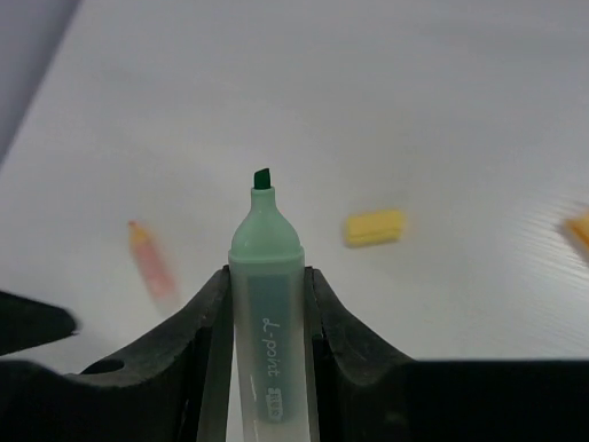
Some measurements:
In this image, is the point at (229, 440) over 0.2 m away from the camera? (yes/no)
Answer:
yes
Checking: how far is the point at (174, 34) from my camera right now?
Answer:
roughly 0.482 m
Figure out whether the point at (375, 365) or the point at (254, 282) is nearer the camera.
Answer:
the point at (375, 365)
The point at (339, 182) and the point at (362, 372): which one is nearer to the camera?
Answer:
the point at (362, 372)
